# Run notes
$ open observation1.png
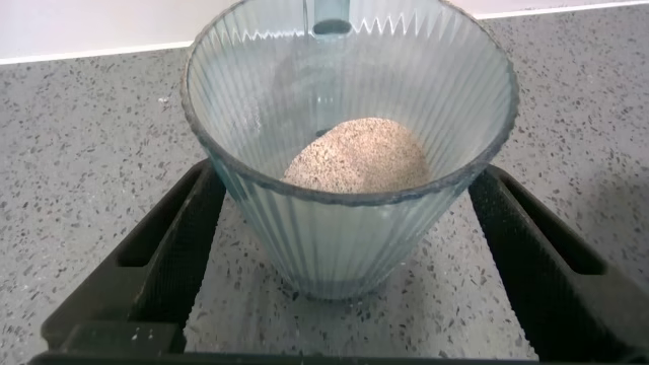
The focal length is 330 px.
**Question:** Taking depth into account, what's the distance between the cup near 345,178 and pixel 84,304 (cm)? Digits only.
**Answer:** 13.5

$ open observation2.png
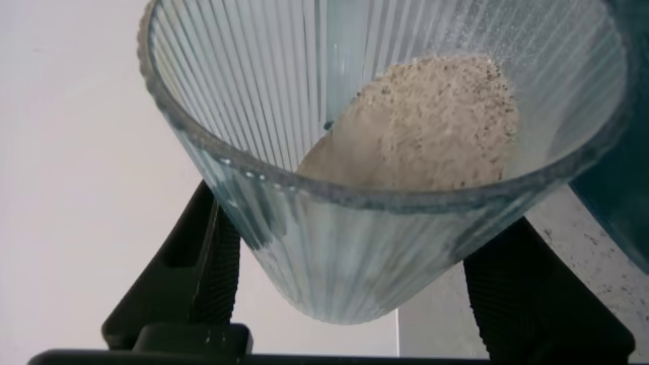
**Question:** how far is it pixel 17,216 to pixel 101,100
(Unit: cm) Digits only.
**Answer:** 16.1

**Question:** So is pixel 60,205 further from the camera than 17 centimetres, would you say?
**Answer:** Yep.

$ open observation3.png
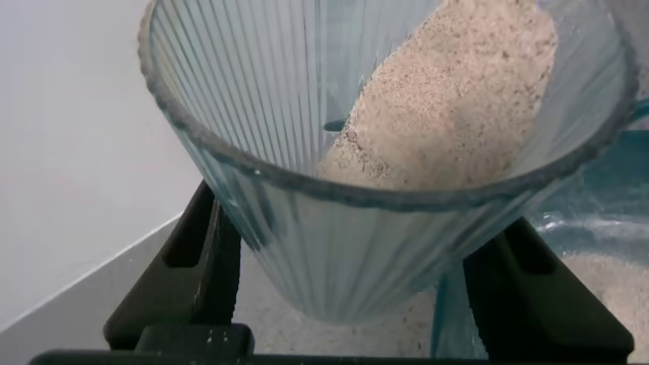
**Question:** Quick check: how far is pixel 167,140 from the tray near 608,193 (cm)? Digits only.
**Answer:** 44.3

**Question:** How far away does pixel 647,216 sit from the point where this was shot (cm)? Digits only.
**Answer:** 21.8

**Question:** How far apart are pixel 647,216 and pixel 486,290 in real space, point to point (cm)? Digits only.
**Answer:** 21.6

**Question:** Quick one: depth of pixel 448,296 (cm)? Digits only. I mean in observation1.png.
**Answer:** 15.5

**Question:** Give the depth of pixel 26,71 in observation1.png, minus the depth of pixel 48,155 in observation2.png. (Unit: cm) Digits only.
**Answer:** -8.3

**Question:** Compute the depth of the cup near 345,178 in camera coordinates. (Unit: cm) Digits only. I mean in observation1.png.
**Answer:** 18.2

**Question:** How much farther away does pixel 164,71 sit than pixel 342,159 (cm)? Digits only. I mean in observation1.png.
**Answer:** 5.6

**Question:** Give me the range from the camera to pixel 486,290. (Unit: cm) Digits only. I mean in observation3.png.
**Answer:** 9.0

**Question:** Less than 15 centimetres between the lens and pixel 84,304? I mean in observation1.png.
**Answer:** Yep.

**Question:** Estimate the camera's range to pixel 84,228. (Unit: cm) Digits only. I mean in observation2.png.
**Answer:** 37.8

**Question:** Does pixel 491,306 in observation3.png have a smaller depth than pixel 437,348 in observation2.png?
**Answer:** Yep.

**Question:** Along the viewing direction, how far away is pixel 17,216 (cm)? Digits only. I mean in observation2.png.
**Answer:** 34.6

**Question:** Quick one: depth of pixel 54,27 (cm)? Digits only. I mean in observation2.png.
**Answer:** 28.7

